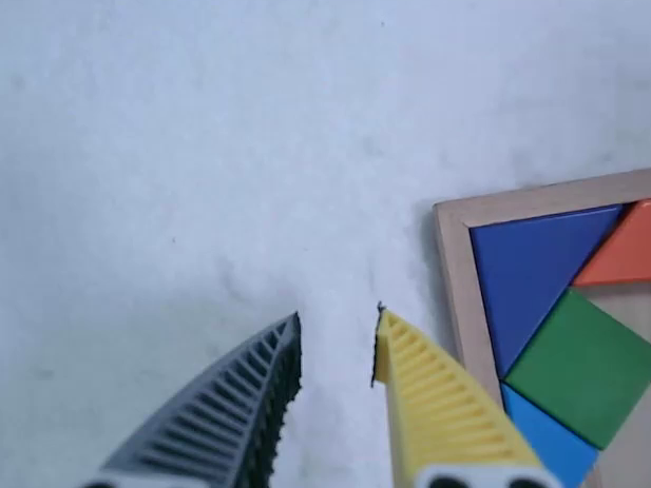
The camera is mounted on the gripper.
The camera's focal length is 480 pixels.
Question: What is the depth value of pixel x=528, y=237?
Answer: 152 mm

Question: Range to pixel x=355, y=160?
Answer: 167 mm

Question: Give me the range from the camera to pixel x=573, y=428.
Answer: 144 mm

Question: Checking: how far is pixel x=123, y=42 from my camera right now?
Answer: 178 mm

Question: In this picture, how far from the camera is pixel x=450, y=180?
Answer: 164 mm

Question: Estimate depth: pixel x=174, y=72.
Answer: 176 mm

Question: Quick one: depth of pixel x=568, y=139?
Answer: 163 mm

